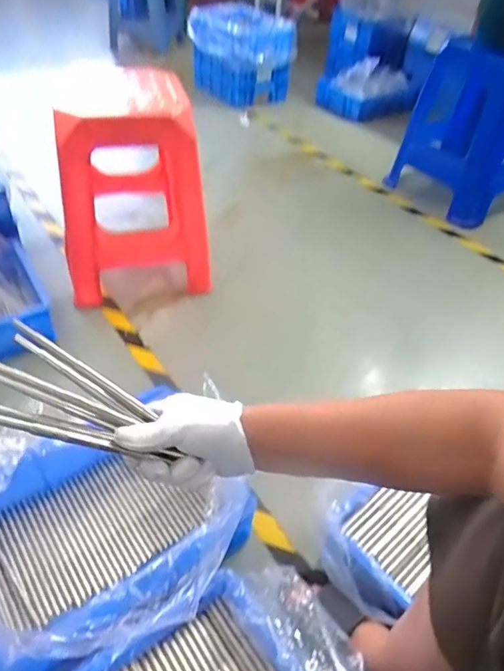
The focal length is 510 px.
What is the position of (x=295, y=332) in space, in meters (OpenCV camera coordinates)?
(0.101, -0.006, 1.183)

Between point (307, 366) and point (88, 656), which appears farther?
point (307, 366)

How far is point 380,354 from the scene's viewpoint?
122.0 centimetres

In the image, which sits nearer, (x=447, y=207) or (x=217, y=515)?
(x=217, y=515)

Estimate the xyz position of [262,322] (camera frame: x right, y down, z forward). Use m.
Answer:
(0.025, -0.031, 1.199)

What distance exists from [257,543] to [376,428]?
1.730 ft

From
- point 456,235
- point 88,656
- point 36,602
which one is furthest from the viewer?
point 456,235

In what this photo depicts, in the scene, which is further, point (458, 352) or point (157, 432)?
point (458, 352)

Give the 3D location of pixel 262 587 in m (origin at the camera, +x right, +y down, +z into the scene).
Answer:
(0.015, 0.352, 0.704)

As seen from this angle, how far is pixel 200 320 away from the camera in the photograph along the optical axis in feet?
4.048

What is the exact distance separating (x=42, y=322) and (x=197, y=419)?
32.48 inches

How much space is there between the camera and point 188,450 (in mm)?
433

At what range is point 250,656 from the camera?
2.176 ft

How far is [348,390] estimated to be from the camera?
122.9 centimetres

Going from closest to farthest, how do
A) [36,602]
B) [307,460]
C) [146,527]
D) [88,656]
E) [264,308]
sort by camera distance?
1. [307,460]
2. [88,656]
3. [36,602]
4. [146,527]
5. [264,308]

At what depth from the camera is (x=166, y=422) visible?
0.436 m

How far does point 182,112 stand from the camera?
126.0 centimetres

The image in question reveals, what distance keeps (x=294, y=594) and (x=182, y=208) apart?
918 millimetres

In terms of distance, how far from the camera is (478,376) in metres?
1.303

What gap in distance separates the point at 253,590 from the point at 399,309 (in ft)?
2.653

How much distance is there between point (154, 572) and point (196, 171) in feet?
2.843

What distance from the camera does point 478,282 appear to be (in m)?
1.352

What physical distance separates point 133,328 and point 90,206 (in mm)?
313
